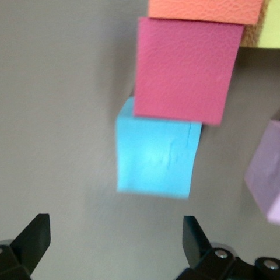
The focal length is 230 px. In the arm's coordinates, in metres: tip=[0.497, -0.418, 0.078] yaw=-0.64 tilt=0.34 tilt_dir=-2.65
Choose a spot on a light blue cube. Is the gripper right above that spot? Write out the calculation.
Light blue cube: pixel (155, 154)
Going straight down, the gripper lands at: (133, 170)
Gap right in the image: about 0.026 m
Gap up in the image: about 0.049 m
Image right, in the arm's axes = (cos(yaw), sin(yaw)) = (cos(-0.64), sin(-0.64)) = (0.802, -0.597)
Image up, in the arm's axes = (-sin(yaw), cos(yaw)) = (0.597, 0.802)
Move = gap right * image right + gap up * image up = 0.026 * (0.802, -0.597) + 0.049 * (0.597, 0.802) = (0.050, 0.024) m
Target = tip + move = (0.497, -0.418) + (0.050, 0.024) = (0.547, -0.394) m
Length of the move = sqrt(0.050^2 + 0.024^2) = 0.055 m
Lined up (within 0.02 m)? 0.055 >= 0.02, so no
